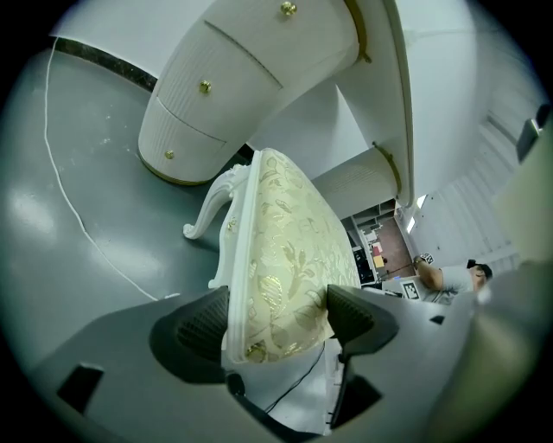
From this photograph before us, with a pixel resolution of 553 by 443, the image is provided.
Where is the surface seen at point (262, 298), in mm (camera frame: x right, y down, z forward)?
(-9, 48, 74)

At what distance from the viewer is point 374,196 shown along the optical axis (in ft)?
1.848

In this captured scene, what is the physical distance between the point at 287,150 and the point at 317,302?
0.938 metres

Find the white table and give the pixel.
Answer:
(251, 79)

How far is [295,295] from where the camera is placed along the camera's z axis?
0.273 ft

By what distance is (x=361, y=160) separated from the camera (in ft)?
1.735

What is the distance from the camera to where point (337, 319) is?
0.248 ft

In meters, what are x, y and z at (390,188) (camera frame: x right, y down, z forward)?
(0.552, -0.160, 0.503)

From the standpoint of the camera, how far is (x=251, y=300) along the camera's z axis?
0.233ft

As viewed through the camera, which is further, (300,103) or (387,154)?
(300,103)

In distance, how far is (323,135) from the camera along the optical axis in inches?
29.39

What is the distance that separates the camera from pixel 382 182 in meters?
0.504

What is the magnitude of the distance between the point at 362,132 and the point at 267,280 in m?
1.025

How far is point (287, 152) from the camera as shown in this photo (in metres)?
0.856

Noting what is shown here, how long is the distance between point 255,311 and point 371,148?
76.0cm

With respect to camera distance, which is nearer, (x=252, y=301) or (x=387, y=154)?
(x=252, y=301)

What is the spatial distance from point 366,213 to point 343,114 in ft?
3.510

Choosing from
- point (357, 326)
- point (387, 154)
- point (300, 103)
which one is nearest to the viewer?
point (357, 326)
